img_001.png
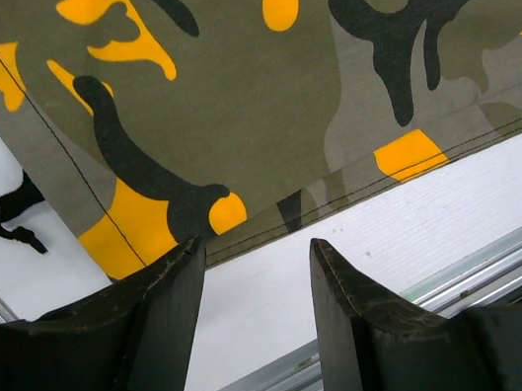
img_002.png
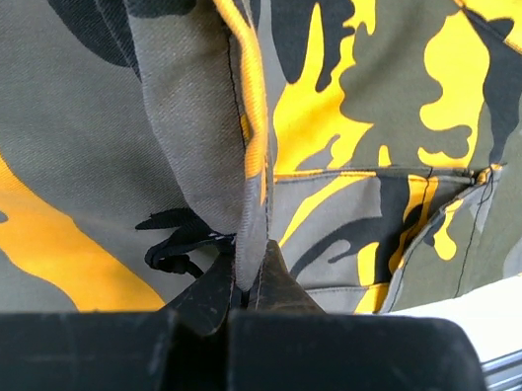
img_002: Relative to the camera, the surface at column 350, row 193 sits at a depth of 19.5 cm.
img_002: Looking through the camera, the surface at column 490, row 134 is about 19.2 cm away.
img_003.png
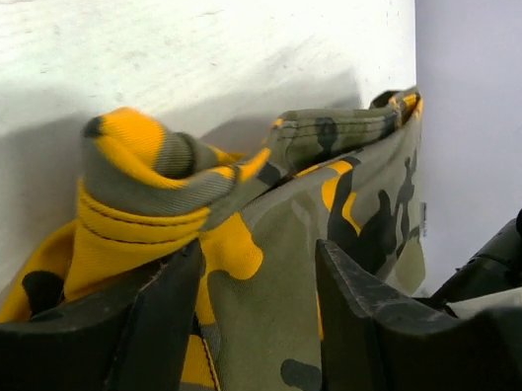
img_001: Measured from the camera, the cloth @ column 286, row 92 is 21.9 cm away.
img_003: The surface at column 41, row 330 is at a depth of 5.9 cm.
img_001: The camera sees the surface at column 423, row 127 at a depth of 24.7 cm.
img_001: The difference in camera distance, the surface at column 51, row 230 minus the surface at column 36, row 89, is 3.2 cm.
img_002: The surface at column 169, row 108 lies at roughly 11.2 cm from the camera.
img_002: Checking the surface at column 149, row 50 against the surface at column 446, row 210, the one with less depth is the surface at column 149, row 50.
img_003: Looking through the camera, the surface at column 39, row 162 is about 11.2 cm away.
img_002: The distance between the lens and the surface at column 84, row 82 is 14.3 cm.
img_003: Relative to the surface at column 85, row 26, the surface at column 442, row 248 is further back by 74.1 cm.
